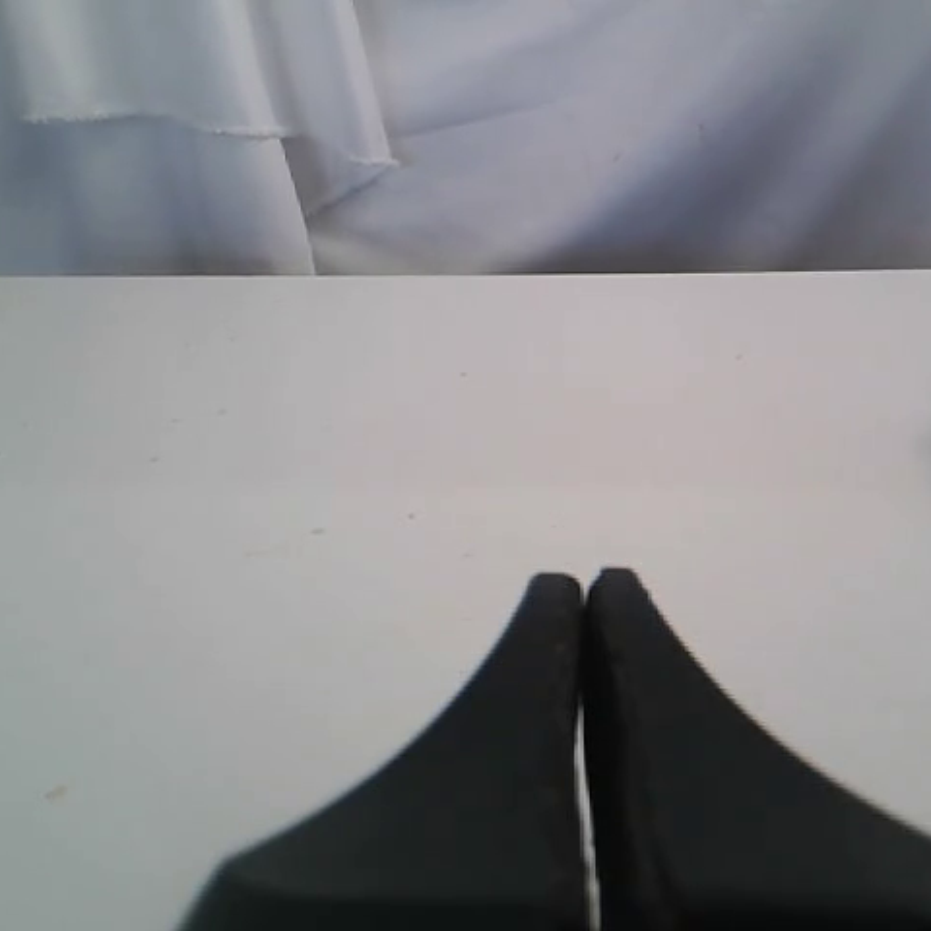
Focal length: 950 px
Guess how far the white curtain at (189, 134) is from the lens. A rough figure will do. 0.80 m
